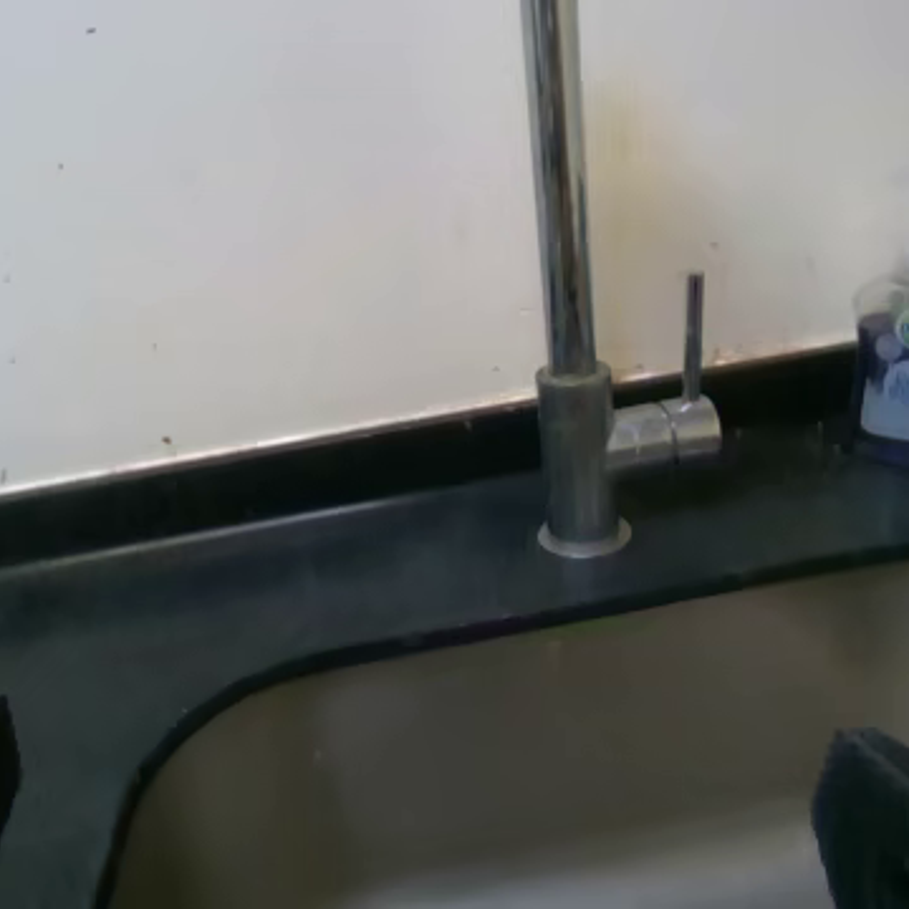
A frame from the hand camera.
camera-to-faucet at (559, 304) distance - 0.41 meters
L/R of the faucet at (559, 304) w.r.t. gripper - Right
